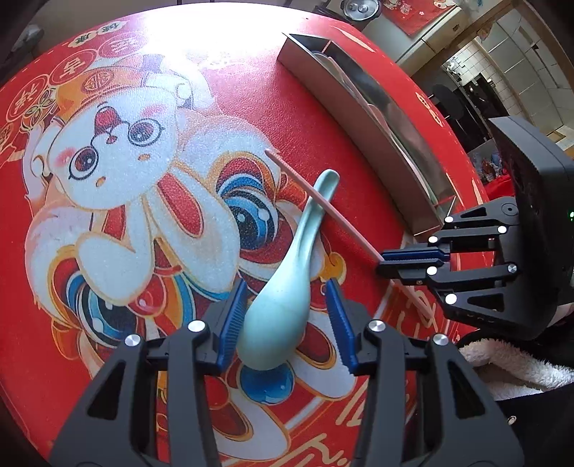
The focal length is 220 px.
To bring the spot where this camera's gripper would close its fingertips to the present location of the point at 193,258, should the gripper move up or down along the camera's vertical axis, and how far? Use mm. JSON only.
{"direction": "up", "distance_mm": 19}

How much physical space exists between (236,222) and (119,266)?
0.08 metres

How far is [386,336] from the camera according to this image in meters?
0.07

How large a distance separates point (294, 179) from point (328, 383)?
152 millimetres

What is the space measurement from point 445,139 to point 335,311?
539 mm

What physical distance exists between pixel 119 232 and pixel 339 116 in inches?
8.87

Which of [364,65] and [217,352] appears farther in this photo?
[364,65]

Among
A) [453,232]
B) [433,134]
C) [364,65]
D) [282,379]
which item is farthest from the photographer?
[433,134]

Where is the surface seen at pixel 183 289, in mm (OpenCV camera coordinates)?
(-60, 34, 115)

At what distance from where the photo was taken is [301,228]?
15.0 cm

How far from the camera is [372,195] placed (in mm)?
203

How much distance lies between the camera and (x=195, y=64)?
0.17 m

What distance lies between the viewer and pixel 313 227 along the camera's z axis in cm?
15.4

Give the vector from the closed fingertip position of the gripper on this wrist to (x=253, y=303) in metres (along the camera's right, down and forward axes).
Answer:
(-0.018, 0.005, -0.014)

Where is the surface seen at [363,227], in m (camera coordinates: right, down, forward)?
(0.067, -0.003, 0.185)

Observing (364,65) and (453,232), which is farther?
(364,65)

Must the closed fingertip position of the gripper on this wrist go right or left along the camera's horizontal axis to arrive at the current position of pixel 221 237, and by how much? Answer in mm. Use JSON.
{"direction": "left", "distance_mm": 40}

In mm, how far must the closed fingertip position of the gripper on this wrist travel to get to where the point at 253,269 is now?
24

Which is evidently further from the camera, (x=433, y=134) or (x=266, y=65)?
(x=433, y=134)

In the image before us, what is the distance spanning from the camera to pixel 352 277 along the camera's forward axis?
165 mm

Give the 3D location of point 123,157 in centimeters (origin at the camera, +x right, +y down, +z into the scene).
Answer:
(-11.4, -5.2, 11.8)

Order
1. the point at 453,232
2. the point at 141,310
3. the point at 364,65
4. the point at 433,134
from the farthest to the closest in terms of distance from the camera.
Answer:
the point at 433,134, the point at 364,65, the point at 453,232, the point at 141,310

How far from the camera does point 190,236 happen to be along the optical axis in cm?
12.6

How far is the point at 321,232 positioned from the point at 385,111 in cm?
20.4

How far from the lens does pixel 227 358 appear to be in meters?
0.07

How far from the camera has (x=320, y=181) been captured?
6.55 inches
